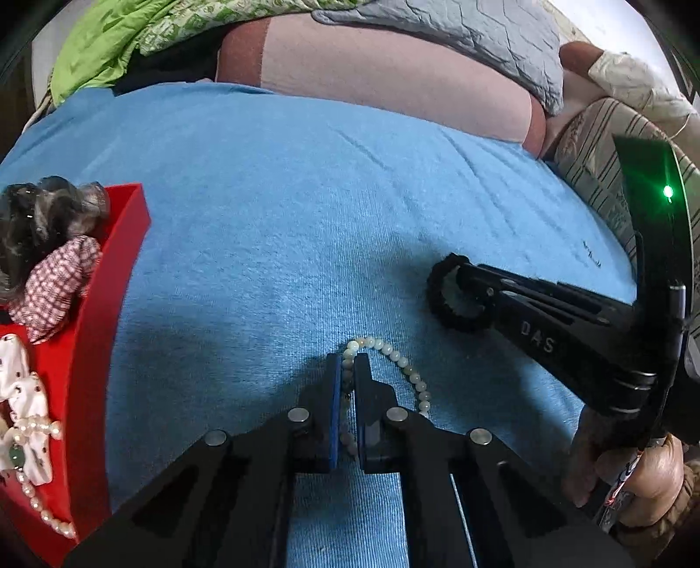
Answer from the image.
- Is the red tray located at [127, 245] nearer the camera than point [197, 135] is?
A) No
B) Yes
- B
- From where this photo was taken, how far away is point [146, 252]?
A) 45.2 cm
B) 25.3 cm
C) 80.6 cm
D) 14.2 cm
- D
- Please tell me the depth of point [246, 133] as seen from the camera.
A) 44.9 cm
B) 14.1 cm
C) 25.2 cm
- C
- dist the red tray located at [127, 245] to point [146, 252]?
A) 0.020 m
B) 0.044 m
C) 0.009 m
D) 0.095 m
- A
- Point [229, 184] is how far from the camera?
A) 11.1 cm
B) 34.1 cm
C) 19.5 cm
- C
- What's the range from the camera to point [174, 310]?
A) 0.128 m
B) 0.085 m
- A
